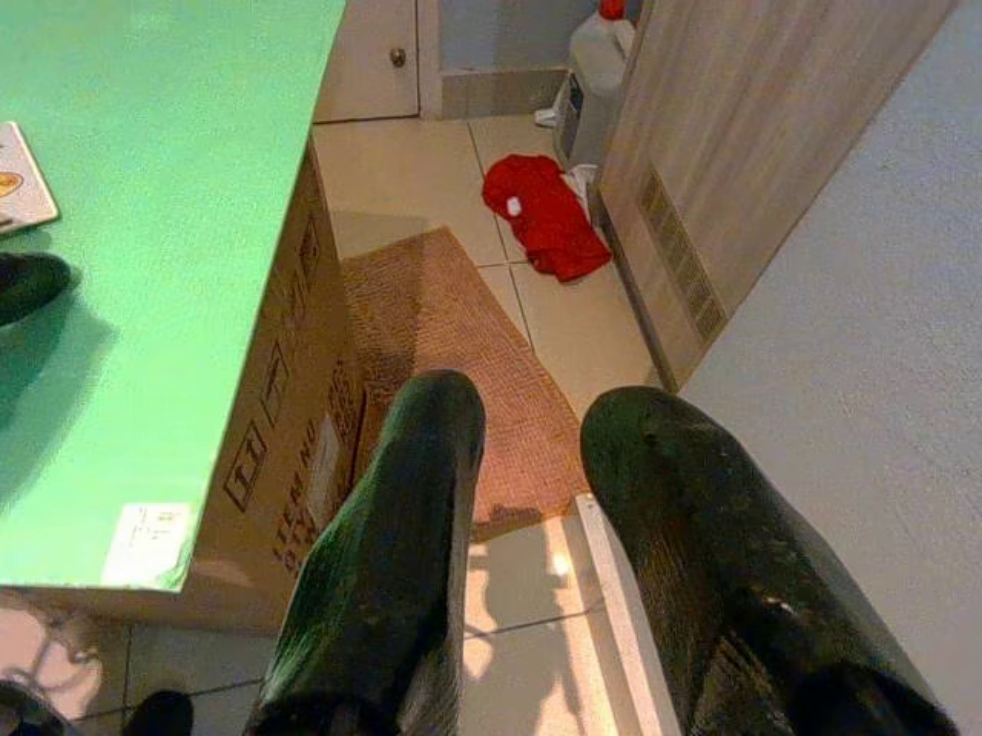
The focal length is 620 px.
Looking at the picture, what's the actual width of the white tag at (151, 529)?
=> 2.3 centimetres
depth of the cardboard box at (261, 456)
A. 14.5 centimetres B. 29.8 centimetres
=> B. 29.8 centimetres
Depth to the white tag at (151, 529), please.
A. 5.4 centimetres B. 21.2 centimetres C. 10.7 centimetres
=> B. 21.2 centimetres
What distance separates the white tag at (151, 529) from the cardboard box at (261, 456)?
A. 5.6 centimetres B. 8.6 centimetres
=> B. 8.6 centimetres
